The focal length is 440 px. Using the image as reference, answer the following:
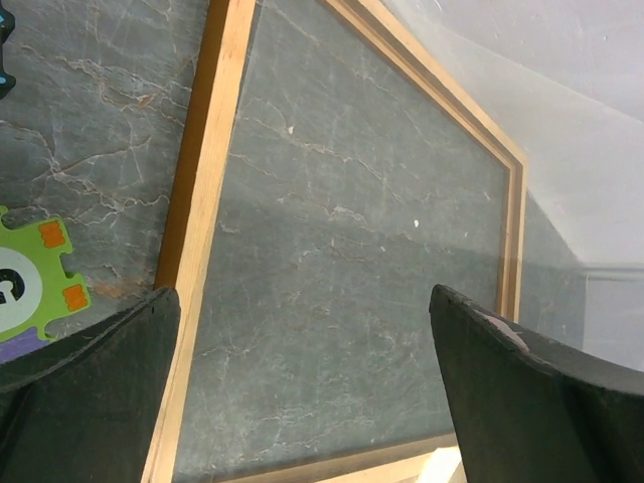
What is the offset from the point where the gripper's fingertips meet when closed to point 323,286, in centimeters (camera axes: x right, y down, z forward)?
(0.7, 1.1, 14.0)

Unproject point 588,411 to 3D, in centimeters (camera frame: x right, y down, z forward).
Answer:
(4.0, 2.6, 6.6)

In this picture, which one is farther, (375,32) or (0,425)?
(375,32)

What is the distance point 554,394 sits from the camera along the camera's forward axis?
0.246 ft

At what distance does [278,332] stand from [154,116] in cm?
13.8

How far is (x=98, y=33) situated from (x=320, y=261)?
17.5 cm

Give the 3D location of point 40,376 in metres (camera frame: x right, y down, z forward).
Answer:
(-0.050, 0.024, 0.074)

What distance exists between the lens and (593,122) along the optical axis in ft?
1.591

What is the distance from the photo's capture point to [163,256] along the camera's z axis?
0.201 metres

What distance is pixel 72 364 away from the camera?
8.2 cm

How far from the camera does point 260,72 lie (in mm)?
252

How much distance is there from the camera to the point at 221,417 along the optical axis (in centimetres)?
22.9

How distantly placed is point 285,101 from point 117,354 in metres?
0.203

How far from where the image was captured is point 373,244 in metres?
0.332

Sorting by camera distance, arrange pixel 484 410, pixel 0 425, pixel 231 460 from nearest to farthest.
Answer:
pixel 0 425, pixel 484 410, pixel 231 460

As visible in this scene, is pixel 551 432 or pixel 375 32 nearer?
pixel 551 432

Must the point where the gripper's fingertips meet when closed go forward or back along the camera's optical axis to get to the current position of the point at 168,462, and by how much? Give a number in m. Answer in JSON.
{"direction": "forward", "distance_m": 0.044}

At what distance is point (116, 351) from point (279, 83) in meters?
0.206

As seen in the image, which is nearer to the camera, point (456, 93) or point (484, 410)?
point (484, 410)

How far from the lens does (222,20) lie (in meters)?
0.220

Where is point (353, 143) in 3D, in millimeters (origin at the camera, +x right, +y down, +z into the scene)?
(23, -71, 315)

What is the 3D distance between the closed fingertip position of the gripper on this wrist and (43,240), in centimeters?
9.6

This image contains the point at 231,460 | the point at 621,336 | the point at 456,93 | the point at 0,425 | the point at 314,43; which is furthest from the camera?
the point at 621,336

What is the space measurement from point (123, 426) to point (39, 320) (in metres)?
0.075

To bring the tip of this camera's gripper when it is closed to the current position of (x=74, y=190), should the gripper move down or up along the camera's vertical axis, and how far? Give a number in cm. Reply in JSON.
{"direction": "up", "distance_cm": 4.0}

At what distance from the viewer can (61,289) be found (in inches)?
6.19

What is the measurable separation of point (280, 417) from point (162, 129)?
0.575 ft
